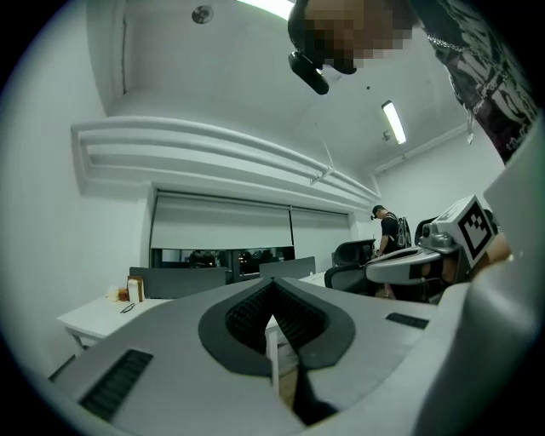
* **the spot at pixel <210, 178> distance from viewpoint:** 127 centimeters.
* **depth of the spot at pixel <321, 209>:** 232 centimeters.
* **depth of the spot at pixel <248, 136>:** 95 centimeters.
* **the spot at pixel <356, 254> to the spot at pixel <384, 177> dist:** 324 centimeters.
